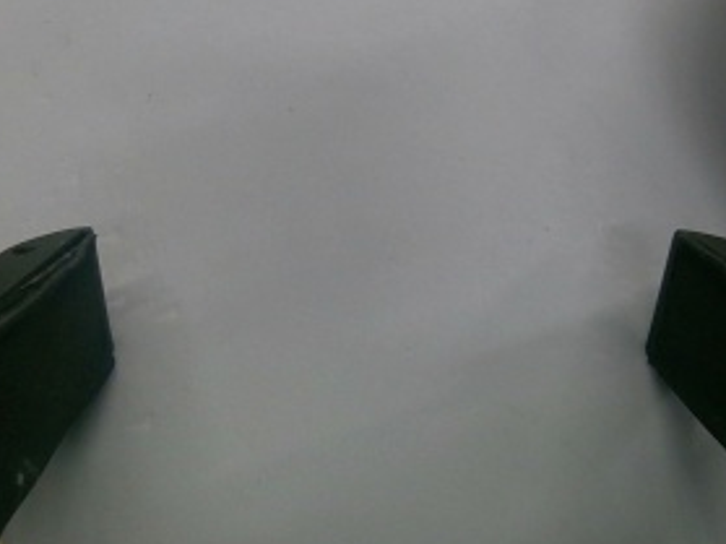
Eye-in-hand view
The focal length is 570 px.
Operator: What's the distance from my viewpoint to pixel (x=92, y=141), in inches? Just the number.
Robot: 5.2
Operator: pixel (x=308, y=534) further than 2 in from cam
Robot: Yes.
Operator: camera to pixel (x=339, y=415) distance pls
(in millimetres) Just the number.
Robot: 115
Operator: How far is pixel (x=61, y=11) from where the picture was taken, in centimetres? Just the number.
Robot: 14.4
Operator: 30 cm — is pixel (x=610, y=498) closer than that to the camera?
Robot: Yes.
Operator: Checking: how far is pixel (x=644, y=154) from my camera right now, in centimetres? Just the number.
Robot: 13.8
